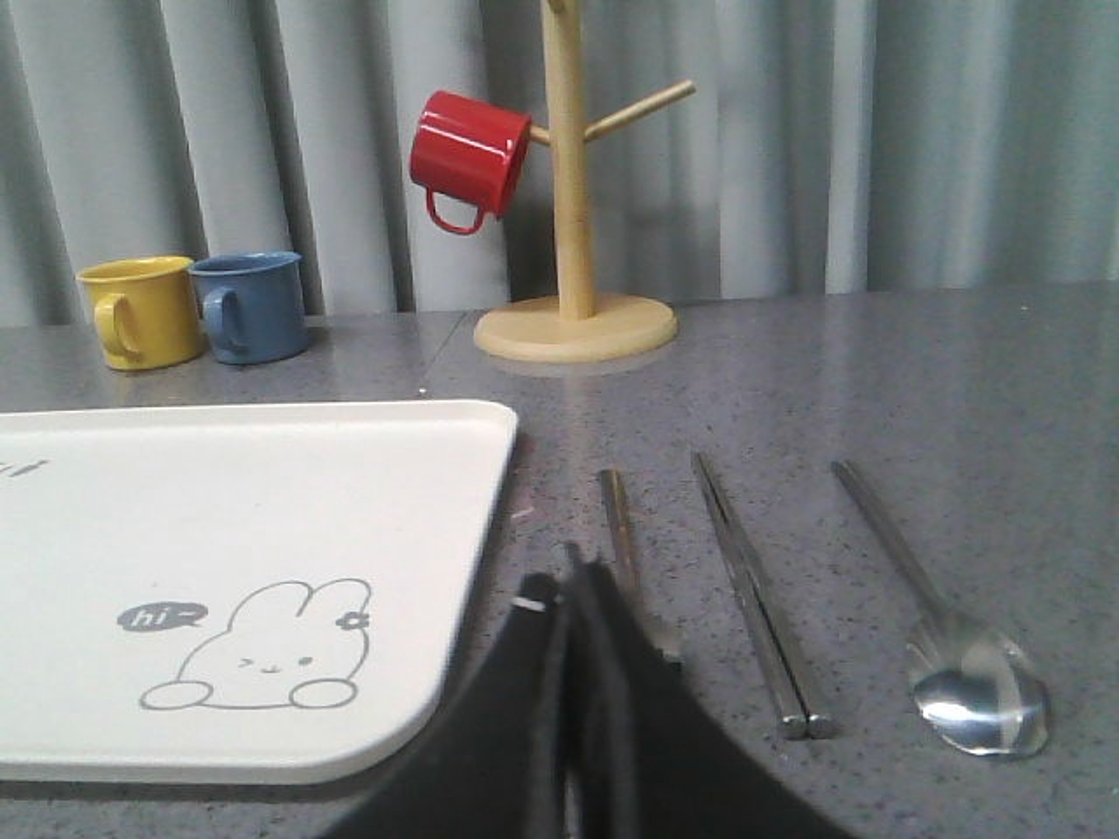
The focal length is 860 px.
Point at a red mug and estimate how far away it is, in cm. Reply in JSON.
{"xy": [469, 158], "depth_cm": 57.2}
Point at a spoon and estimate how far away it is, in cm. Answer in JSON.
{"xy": [953, 656], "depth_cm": 26.6}
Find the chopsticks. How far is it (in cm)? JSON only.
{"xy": [756, 586], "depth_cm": 30.8}
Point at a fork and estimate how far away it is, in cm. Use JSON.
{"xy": [625, 544], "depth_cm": 34.2}
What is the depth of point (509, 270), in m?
0.726
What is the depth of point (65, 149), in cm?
69.8
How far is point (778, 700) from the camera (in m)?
0.255
